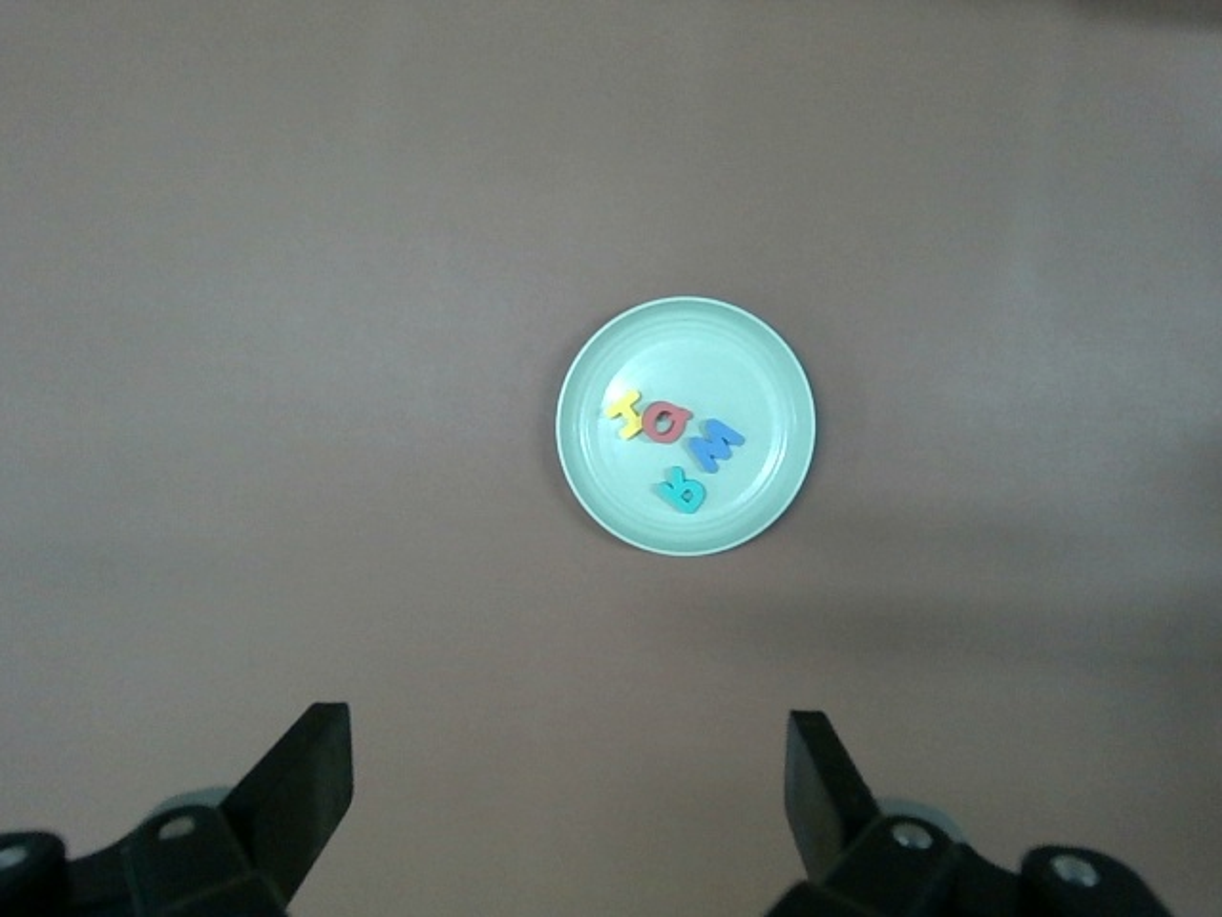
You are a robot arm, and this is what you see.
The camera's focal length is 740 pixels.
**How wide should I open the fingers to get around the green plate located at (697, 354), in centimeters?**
19.9

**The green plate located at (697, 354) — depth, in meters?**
0.587

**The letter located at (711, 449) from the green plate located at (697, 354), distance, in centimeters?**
7.6

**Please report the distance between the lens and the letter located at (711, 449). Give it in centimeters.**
58.6

